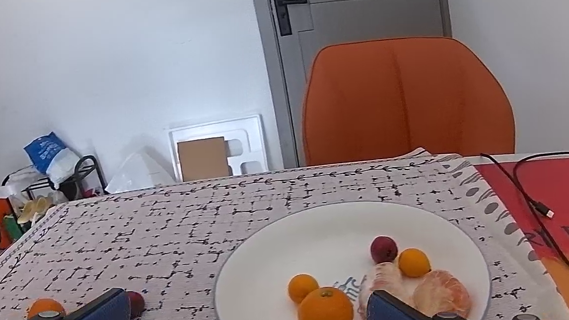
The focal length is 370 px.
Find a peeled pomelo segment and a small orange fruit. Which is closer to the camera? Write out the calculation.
Peeled pomelo segment: at (438, 292), depth ≈ 22.2 cm
Small orange fruit: at (303, 284), depth ≈ 28.0 cm
Depths: 22.2 < 28.0
Closer: peeled pomelo segment
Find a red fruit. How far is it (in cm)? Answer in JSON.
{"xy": [383, 248], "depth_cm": 29.9}
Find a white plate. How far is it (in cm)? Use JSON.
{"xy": [325, 241], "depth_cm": 33.6}
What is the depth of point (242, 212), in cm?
44.9
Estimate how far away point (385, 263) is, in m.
0.29
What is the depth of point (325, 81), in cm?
70.7
